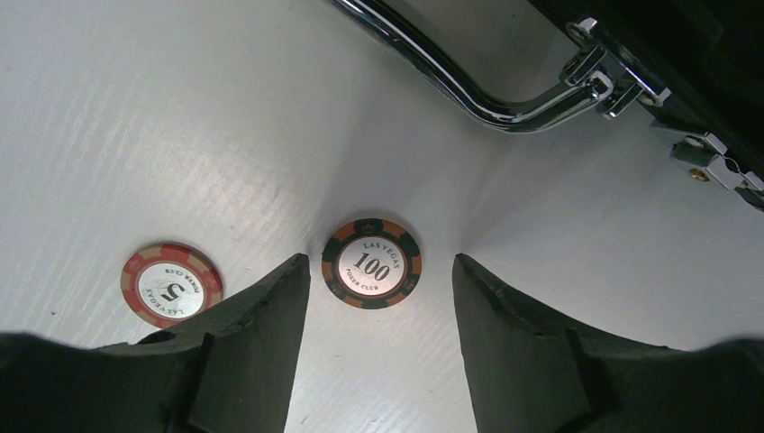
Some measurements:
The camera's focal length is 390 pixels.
### Does the metal handle located at (585,89) lie left or right of the jaws?
Right.

### How far off is the metal handle located at (585,89) from whoever took this picture? In cm, please. Spell it out.
Eleven centimetres.

